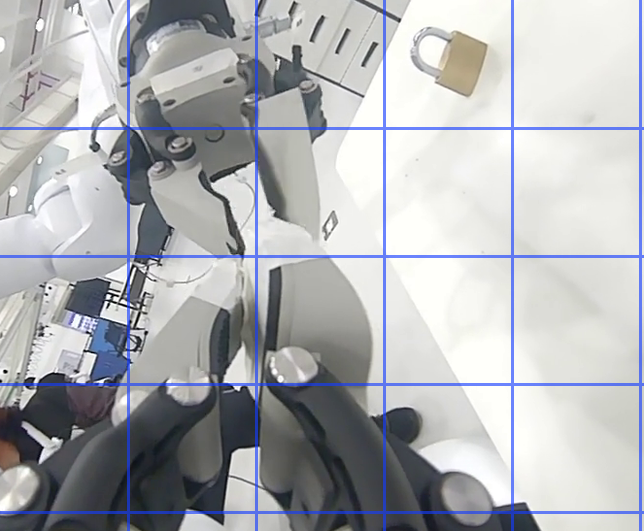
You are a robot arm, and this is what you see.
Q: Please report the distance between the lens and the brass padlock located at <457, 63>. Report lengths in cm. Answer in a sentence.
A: The distance from the camera to the brass padlock located at <457, 63> comes out to 41.1 centimetres.
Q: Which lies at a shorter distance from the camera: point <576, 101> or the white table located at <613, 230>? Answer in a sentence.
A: Out of point <576, 101> and the white table located at <613, 230>, closest to the camera is the white table located at <613, 230>.
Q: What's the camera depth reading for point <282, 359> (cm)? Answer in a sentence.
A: The camera is separated from point <282, 359> by 8.9 centimetres.
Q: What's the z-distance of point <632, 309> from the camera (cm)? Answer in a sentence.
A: From the viewpoint of this photo, point <632, 309> is 25.1 centimetres away.
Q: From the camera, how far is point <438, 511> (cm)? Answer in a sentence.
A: The depth of point <438, 511> is 7.3 centimetres.
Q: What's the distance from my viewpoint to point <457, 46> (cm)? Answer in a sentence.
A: The camera sees point <457, 46> at a depth of 40.9 centimetres.
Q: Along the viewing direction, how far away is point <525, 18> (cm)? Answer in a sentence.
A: In this image, the depth of point <525, 18> is roughly 38.1 centimetres.
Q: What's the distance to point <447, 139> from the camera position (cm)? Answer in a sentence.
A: The scene depth at point <447, 139> is 43.0 centimetres.
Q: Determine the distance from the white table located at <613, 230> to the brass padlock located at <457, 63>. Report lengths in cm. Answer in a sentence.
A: The white table located at <613, 230> and the brass padlock located at <457, 63> are 20.8 centimetres apart.
